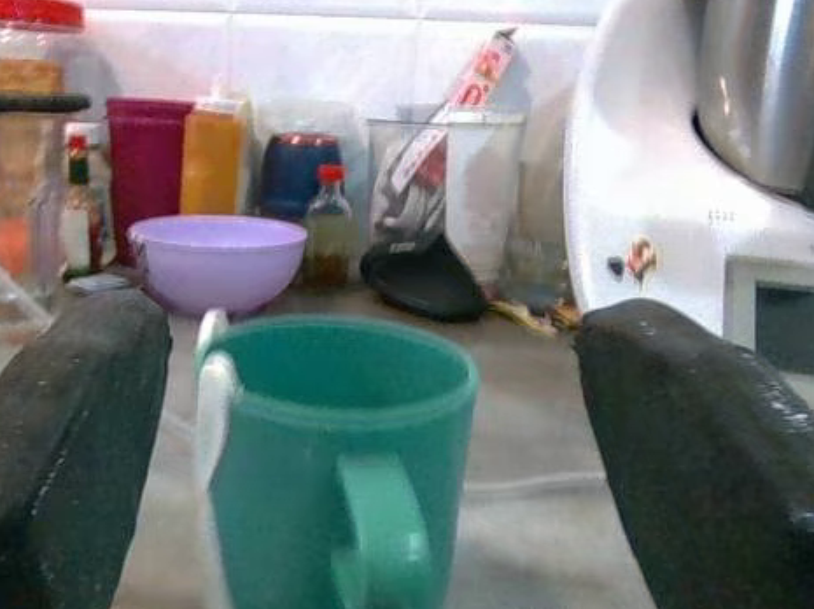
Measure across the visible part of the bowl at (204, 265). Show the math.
Actual size ≈ 12.5 cm
Opposite edges: (137, 265), (298, 265)
Size in pixels = 298 - 137 = 161 px
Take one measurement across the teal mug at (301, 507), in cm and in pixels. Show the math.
Actual size ≈ 7.0 cm
Opposite edges: (209, 504), (456, 514)
Size in pixels = √((456 - 209)² + (514 - 504)²) = 247 px
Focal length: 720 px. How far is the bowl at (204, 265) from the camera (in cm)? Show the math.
Distance from the camera = focal length × actual size / size in pixels = 720 × 12.5 / 161 = 55.9 cm
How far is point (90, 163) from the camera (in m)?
0.650
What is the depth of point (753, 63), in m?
0.419
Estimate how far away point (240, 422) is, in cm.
18.2
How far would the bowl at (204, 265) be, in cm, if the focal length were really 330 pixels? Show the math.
Distance from the camera = focal length × actual size / size in pixels = 330 × 12.5 / 161 = 25.6 cm
